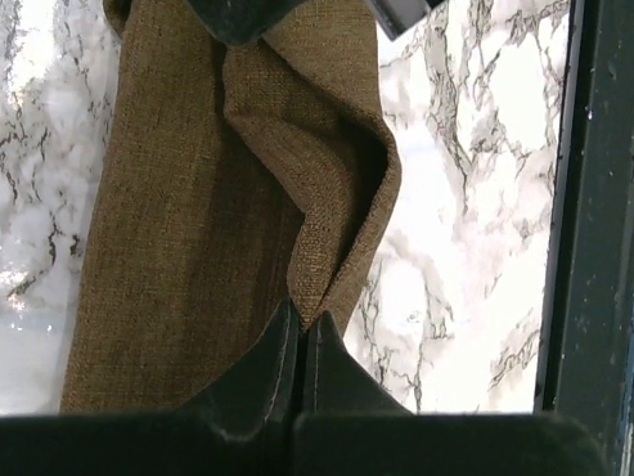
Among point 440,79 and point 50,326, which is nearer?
point 50,326

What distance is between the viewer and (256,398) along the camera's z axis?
0.260 feet

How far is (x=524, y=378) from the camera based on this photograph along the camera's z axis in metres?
0.263

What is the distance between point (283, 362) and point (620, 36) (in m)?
0.303

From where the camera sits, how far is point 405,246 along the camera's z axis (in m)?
0.229

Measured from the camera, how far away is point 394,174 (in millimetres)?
154

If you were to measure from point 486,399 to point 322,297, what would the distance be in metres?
0.157

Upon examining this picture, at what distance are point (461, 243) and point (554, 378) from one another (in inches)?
4.12

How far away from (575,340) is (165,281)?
0.758 ft

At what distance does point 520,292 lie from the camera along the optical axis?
0.259 meters

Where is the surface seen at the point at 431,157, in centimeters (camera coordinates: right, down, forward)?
(5.3, -3.7, 23.4)

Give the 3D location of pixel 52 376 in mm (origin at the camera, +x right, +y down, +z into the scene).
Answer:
(-89, 47, 170)

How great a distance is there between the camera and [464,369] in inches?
9.64

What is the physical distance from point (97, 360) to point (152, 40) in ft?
0.353

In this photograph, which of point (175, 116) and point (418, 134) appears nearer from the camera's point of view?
point (175, 116)

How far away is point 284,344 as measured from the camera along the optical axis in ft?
0.351

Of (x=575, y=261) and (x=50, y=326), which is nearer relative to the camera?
(x=50, y=326)

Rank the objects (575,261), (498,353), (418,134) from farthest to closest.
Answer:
(575,261) > (498,353) > (418,134)

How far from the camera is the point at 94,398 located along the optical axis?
0.167m

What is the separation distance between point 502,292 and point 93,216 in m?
0.193

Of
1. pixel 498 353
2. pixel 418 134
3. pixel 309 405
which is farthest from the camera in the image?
pixel 498 353

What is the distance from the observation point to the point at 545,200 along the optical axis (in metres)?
0.266

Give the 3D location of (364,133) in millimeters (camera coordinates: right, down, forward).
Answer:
(17, -37, 178)
